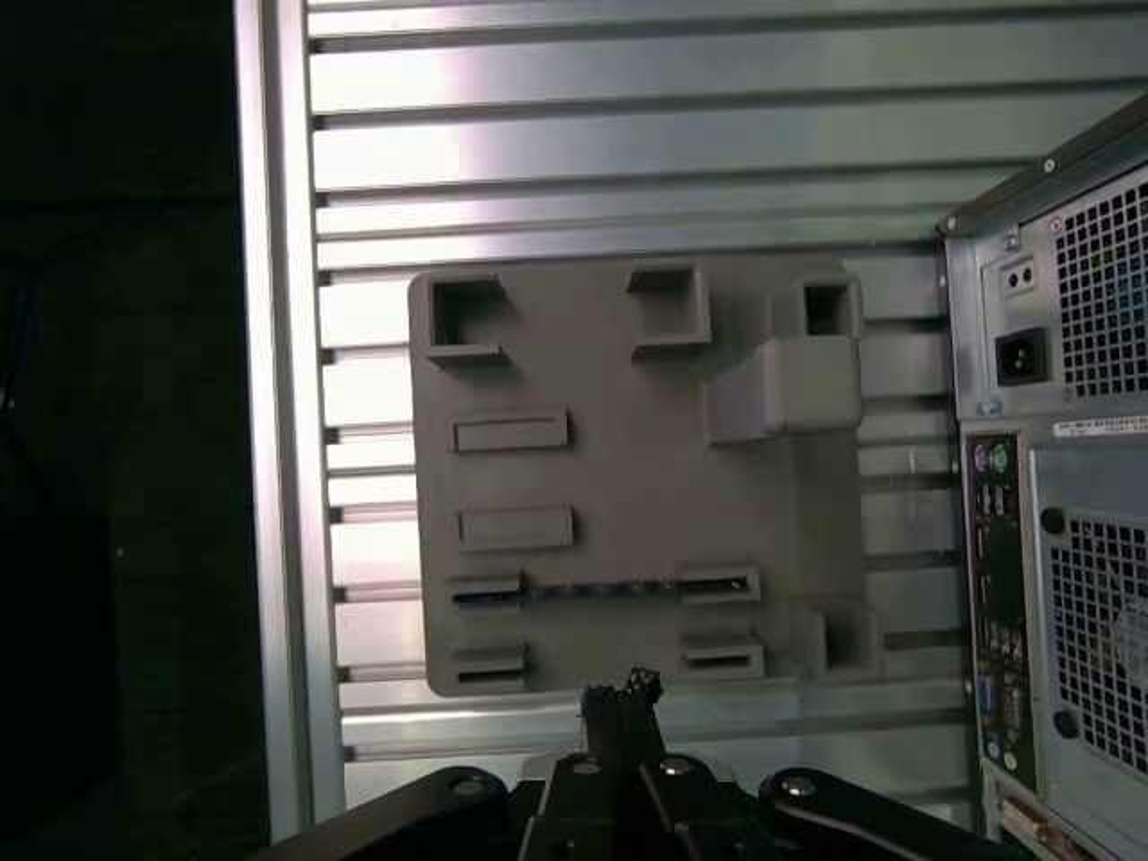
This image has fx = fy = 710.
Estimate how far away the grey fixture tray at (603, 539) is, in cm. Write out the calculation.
Physical span ≈ 21.5 cm
Edges: (418, 484), (854, 459)
Span in pixels = √((854 - 418)² + (484 - 459)²) = 437 px
Distance from the camera = focal length × physical span / span in pixels = 710 × 21.5 / 437 = 34.9 cm
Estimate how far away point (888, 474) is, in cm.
35.9
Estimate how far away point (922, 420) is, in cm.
35.9
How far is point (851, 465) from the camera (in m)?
0.353
